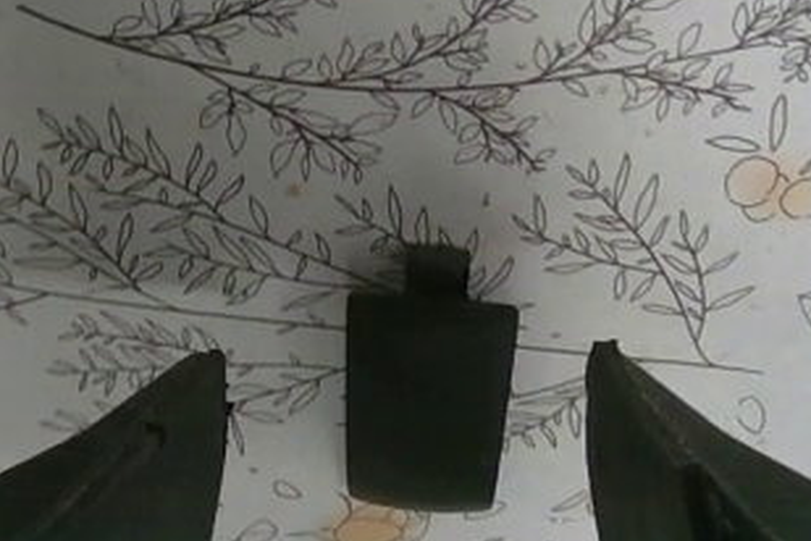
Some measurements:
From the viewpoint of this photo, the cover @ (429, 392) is 17.0 centimetres away.
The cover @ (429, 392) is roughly 2.7 centimetres across.
